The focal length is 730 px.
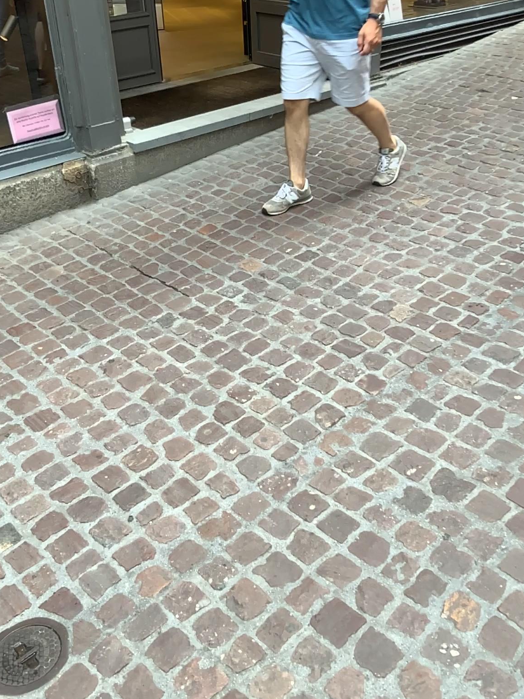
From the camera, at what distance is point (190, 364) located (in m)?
2.67

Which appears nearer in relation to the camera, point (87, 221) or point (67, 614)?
point (67, 614)

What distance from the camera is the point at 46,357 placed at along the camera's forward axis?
277cm

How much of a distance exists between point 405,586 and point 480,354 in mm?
1042

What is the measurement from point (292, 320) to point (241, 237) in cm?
78

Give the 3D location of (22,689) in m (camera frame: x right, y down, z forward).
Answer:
(-0.54, 0.77, 1.68)

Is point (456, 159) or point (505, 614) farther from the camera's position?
point (456, 159)

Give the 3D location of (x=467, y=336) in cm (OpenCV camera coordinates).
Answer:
(75, -5, 265)

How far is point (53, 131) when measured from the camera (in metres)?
3.82

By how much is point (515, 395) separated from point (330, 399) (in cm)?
60

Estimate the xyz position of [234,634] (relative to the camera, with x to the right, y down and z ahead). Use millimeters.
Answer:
(-64, 674, 1737)

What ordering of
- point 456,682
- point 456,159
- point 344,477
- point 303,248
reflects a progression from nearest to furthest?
point 456,682, point 344,477, point 303,248, point 456,159

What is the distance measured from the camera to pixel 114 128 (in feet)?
13.0

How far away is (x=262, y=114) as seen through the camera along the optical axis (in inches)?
185

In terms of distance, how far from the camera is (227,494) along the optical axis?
84.0 inches

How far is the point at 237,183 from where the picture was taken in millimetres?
4010

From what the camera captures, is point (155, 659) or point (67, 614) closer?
point (155, 659)

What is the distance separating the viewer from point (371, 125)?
371 centimetres

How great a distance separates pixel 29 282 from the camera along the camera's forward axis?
129 inches

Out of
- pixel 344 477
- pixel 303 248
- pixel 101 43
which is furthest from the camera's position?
pixel 101 43

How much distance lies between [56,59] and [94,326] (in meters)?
1.58

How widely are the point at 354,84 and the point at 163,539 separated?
94.5 inches

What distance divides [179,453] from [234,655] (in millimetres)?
738
